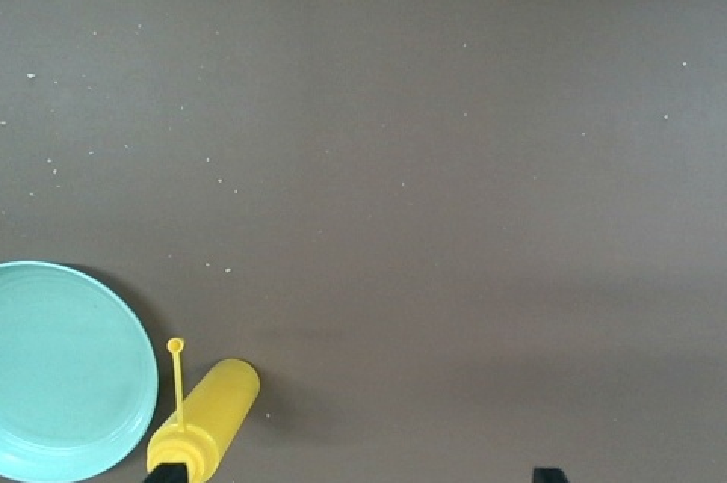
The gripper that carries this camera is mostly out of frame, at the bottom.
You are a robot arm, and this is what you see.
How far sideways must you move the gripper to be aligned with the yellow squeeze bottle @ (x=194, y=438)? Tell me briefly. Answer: I'd say 12.3cm left.
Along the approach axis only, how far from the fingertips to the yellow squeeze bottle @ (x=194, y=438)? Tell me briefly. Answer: I'd say 20.7cm.
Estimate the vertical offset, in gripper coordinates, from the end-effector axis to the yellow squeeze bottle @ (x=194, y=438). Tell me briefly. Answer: It's 7.5cm down in the gripper's frame.
